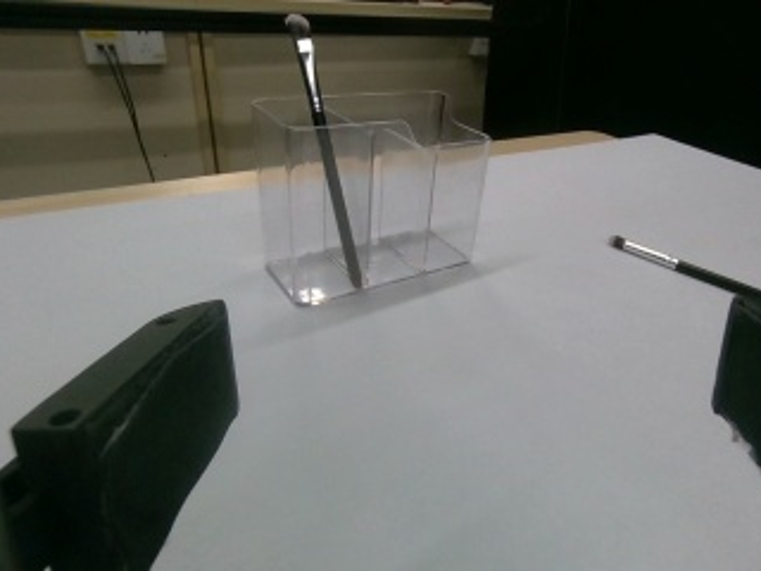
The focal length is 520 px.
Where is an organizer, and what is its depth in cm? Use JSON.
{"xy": [410, 155], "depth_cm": 27.8}
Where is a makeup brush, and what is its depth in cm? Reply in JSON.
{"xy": [298, 27], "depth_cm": 28.3}
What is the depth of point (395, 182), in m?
0.28
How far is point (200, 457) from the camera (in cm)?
7.7
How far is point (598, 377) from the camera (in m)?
0.26
